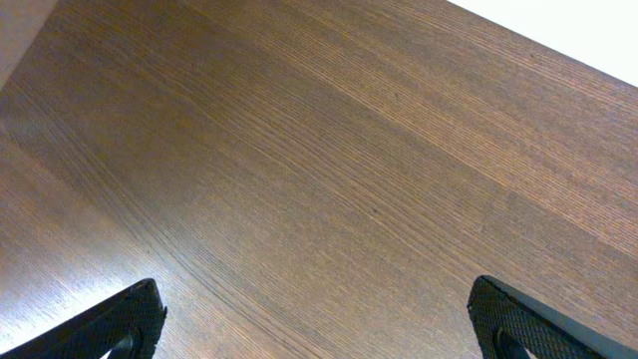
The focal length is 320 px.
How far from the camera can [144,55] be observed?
0.42 metres

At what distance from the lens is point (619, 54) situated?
0.32 m

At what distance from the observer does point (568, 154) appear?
32.0cm

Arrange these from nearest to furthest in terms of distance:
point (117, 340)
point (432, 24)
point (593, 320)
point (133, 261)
point (117, 340) → point (593, 320) → point (432, 24) → point (133, 261)

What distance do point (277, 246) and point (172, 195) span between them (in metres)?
0.14

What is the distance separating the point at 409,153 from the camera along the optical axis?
346 millimetres

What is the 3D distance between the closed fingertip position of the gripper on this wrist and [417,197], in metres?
0.27

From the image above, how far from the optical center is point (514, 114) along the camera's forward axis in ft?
1.09

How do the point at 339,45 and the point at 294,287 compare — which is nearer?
the point at 294,287

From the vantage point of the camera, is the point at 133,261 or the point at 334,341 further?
the point at 133,261

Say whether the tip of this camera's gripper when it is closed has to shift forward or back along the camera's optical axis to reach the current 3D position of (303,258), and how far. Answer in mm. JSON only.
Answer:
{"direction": "forward", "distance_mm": 256}

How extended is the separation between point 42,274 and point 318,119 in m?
0.40

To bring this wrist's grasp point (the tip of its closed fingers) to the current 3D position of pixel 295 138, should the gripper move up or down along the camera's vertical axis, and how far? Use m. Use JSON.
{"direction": "up", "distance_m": 0.082}

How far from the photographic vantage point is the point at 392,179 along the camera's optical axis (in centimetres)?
34.6

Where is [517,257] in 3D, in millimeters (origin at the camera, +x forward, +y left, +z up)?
(316, -195, -76)

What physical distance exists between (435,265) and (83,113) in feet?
1.55

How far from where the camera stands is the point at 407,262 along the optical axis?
33.3 cm

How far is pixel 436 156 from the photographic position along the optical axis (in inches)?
13.43

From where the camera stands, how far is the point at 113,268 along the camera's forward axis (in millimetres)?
387

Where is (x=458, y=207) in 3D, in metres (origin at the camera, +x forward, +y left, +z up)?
(0.331, -0.142, -0.028)

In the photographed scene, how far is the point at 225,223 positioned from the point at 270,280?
8.2 centimetres

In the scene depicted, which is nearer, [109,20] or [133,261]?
[133,261]

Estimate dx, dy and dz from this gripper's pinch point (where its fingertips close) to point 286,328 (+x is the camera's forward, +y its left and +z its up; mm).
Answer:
(250, 35, -125)

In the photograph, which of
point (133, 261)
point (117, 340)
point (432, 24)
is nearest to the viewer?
point (117, 340)

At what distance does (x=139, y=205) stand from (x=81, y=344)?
37.0 cm

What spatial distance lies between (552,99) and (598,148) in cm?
6.4

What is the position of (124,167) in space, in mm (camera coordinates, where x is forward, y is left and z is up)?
(402, 245, 16)
